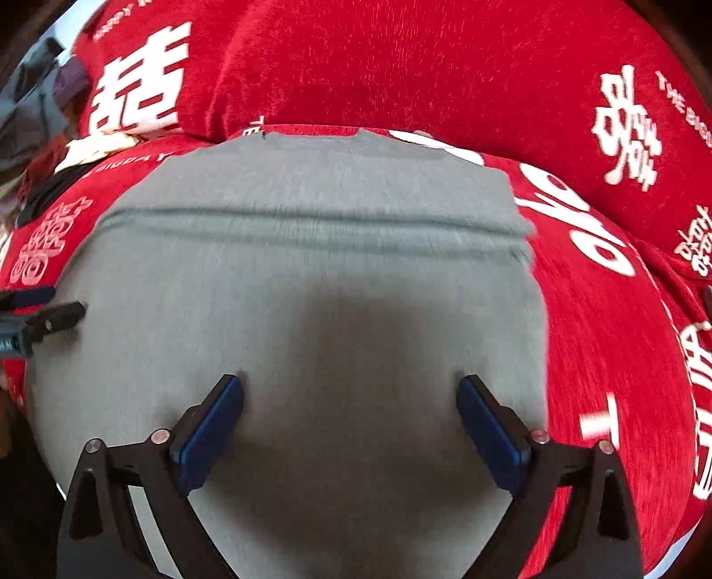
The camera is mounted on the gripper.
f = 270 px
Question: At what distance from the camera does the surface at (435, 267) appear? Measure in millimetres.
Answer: 146 millimetres.

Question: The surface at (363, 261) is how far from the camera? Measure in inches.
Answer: 6 inches.

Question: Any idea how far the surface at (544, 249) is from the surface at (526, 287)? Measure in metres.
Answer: 0.08 metres.

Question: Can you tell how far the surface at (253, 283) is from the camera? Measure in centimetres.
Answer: 14 centimetres.

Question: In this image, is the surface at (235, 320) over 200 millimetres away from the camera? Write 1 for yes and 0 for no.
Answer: 0

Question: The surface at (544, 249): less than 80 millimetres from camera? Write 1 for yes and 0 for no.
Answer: 0

